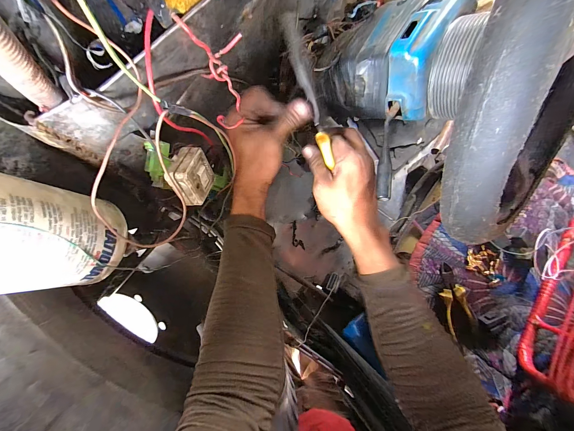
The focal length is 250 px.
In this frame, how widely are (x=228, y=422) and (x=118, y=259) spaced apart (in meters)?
0.179

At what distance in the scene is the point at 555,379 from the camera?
41.2 cm

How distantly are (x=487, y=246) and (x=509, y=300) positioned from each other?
12.0cm

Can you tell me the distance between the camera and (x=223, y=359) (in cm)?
25.2

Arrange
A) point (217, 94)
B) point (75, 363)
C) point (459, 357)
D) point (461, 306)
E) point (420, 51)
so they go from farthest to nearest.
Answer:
point (461, 306)
point (217, 94)
point (459, 357)
point (420, 51)
point (75, 363)

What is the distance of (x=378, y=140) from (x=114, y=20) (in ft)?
2.587

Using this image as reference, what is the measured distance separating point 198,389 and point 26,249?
186mm

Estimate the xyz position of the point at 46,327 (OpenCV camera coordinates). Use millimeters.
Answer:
(-205, 95, 217)

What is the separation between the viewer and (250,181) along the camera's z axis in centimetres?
30.8

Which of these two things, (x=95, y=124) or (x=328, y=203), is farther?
(x=328, y=203)

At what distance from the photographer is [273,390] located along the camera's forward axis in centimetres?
25.4

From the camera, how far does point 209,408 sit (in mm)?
228

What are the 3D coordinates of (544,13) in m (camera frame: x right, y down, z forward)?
(0.122, -0.095, 0.120)

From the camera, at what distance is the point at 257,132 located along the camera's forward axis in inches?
11.68

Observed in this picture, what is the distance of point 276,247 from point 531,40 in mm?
766

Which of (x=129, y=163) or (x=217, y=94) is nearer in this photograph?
(x=129, y=163)

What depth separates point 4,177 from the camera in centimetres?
16.9

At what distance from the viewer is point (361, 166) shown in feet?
0.926

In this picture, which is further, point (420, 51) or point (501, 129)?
point (420, 51)

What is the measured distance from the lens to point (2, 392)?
0.178 meters

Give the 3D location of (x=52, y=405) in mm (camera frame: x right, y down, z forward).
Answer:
(-176, 143, 191)

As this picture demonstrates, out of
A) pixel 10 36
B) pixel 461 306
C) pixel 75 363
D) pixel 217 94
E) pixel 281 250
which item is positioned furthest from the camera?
pixel 281 250

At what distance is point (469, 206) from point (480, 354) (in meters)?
0.457
